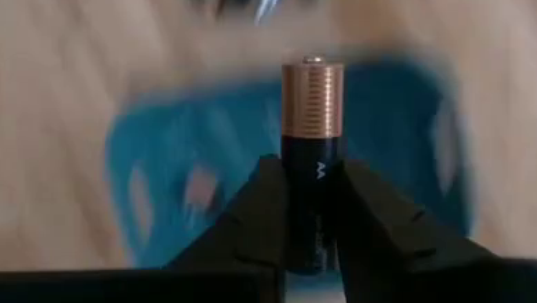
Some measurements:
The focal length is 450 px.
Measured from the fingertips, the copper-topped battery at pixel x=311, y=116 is 2.1cm away.
